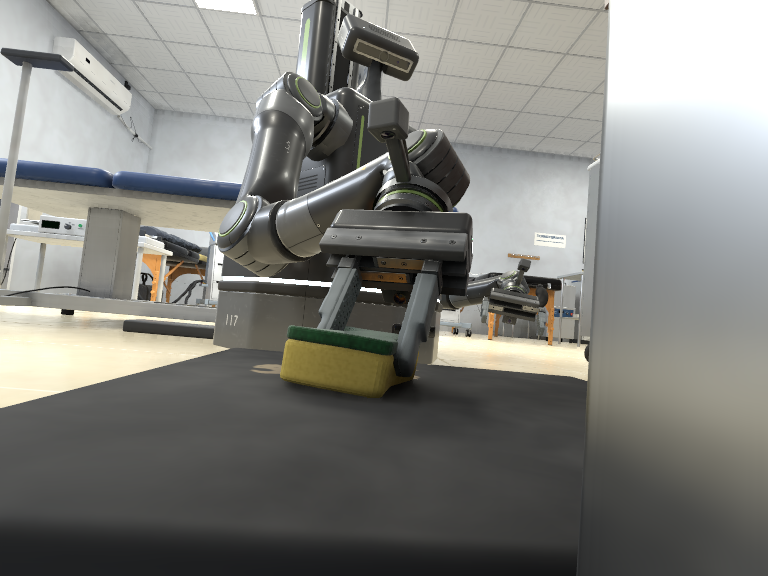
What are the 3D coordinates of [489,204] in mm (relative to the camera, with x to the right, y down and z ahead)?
(1638, -1297, 6581)

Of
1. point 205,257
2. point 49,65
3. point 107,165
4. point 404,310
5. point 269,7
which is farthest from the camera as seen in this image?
point 107,165

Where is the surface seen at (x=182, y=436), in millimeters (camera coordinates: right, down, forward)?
(-64, 47, 134)

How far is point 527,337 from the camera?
6.36 m

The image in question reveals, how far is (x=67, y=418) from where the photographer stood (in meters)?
0.14

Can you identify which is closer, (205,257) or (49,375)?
(49,375)

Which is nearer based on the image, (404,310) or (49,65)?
(404,310)

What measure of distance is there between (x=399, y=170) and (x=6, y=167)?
1.63 m

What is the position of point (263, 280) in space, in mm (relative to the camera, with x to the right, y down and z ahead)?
(-226, -14, 794)

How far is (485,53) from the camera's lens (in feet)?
14.37

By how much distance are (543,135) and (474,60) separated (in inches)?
81.72

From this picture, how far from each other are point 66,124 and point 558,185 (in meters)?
6.53

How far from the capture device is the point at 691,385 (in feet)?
0.11

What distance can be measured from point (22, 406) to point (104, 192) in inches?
65.34

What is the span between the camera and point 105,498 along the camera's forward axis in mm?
89

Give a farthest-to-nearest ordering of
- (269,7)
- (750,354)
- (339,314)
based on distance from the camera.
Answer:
(269,7), (339,314), (750,354)

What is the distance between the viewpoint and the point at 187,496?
0.308 feet

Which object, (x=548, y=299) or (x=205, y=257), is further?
(x=205, y=257)

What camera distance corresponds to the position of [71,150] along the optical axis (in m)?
4.72

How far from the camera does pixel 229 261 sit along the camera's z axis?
0.87 metres

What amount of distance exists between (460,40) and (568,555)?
16.022 feet

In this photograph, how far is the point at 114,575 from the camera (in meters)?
0.08

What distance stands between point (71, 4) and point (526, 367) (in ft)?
17.99
